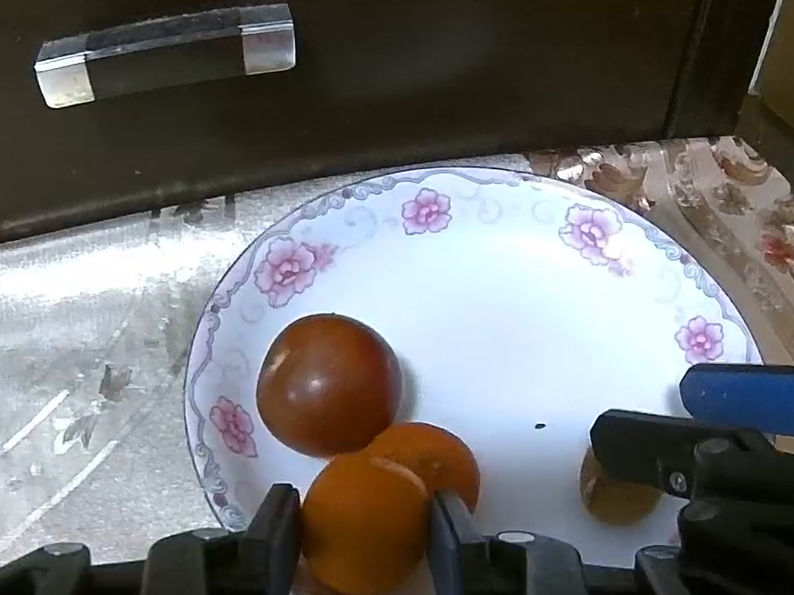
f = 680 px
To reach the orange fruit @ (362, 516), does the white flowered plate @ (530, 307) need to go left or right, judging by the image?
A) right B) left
B
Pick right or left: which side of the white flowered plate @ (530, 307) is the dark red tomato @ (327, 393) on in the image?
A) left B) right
A
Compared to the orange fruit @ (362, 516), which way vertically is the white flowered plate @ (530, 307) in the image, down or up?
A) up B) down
A
